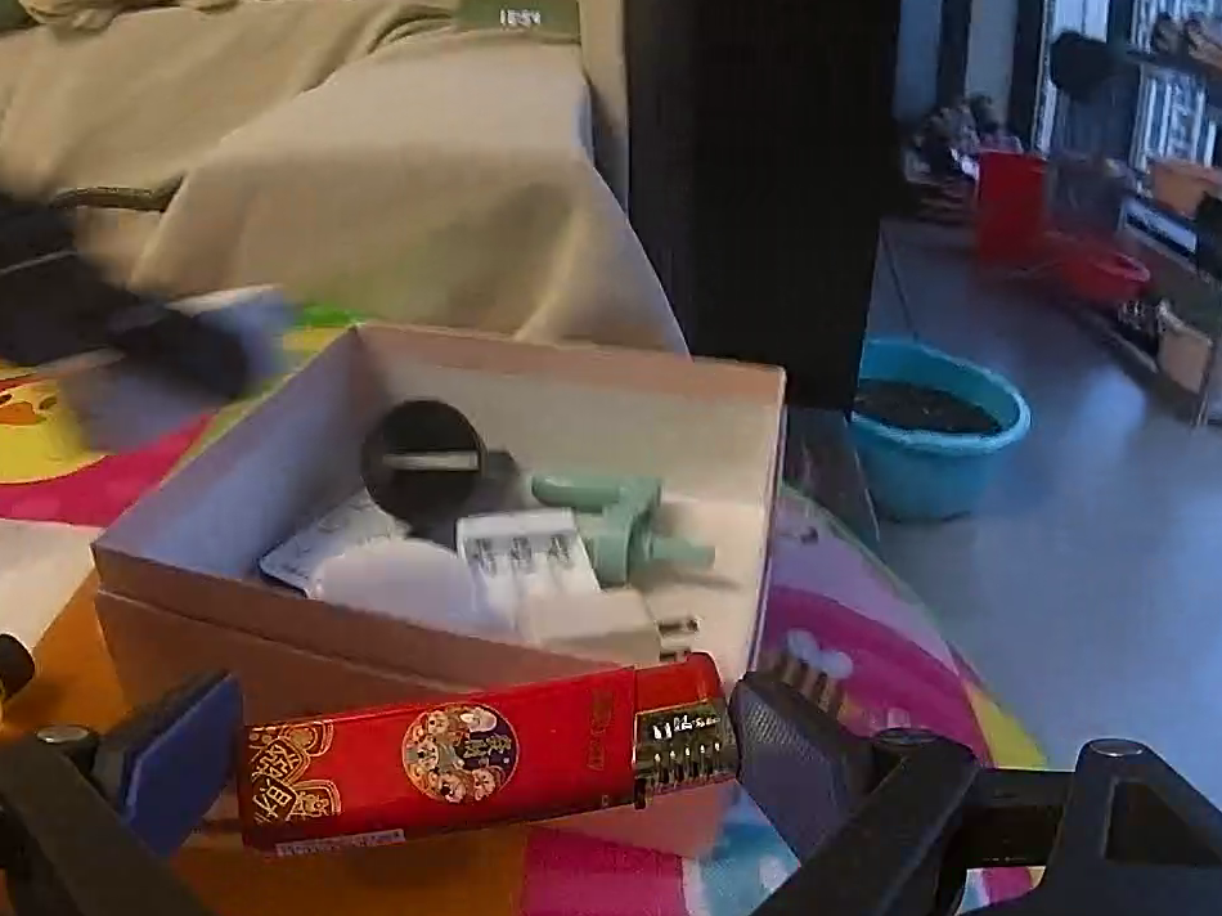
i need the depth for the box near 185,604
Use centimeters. 26.5 cm.
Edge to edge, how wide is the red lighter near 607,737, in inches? 0.7 in.
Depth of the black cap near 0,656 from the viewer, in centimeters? 29.1 cm.
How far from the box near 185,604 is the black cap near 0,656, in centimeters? 8.6 cm.
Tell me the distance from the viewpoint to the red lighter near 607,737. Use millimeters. 120 mm.
